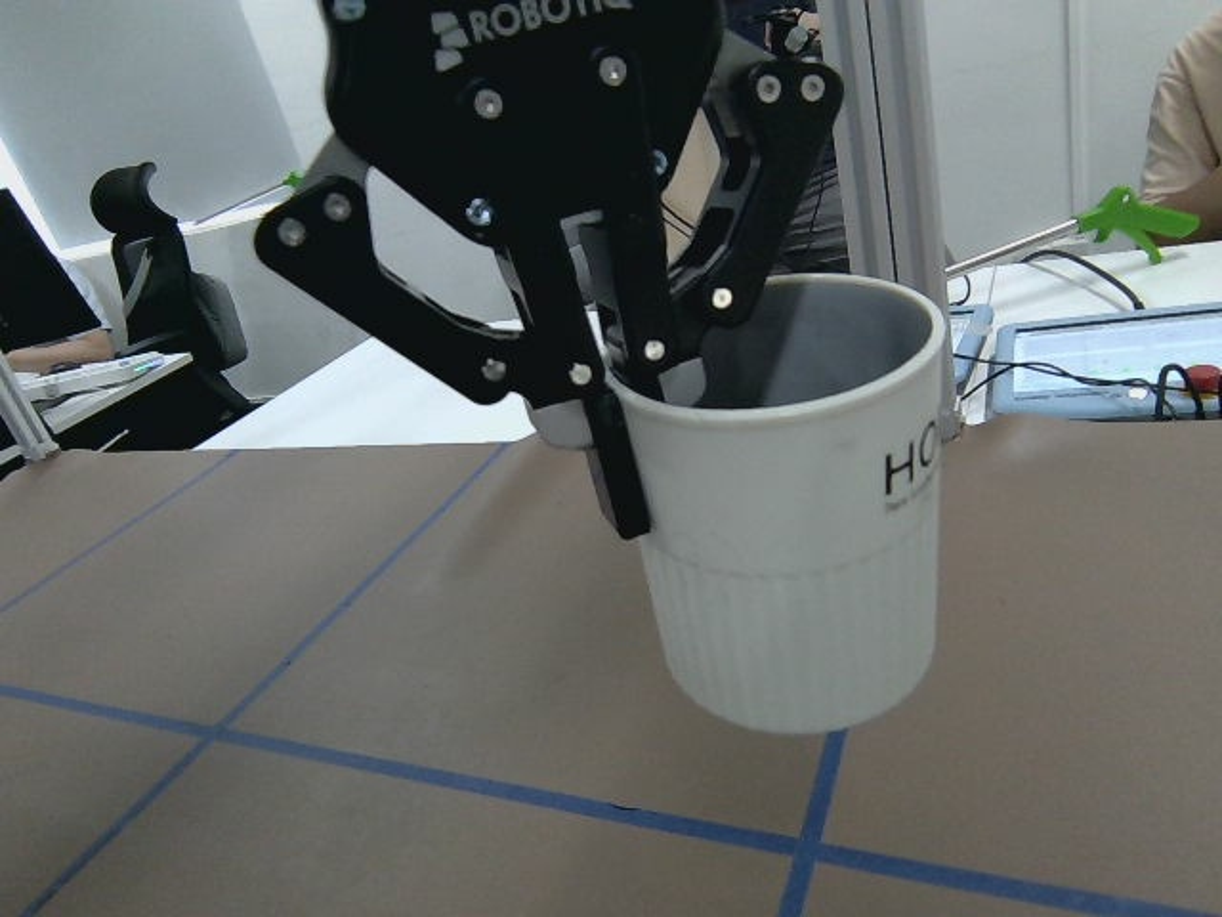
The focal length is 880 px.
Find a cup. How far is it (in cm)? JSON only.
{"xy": [791, 543], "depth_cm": 20.1}
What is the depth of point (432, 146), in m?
0.167
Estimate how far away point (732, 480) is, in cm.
19.6
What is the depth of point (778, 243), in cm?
19.9
